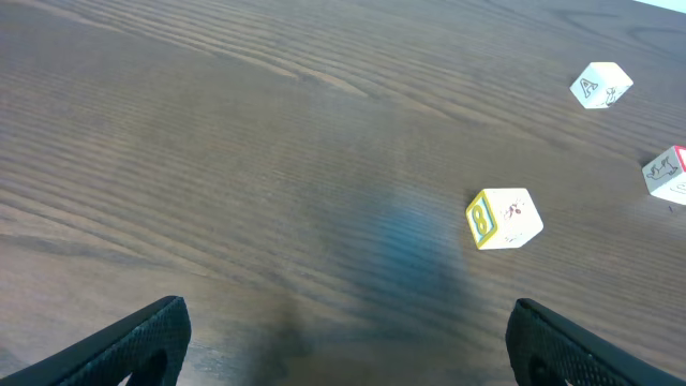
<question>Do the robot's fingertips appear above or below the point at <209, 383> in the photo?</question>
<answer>above</answer>
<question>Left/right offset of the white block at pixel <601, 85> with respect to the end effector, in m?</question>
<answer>right: 0.231</answer>
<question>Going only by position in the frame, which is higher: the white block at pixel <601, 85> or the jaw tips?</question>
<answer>the white block at pixel <601, 85></answer>
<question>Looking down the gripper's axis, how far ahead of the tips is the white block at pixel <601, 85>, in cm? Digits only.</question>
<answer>25.2</answer>
